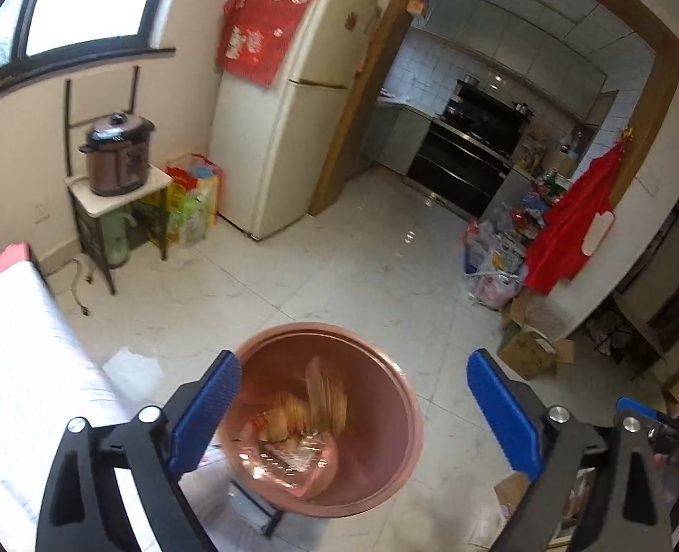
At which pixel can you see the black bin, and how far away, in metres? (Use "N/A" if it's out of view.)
N/A
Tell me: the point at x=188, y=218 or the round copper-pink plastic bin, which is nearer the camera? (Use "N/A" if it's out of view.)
Of the point at x=188, y=218 and the round copper-pink plastic bin, the shallower in depth is the round copper-pink plastic bin.
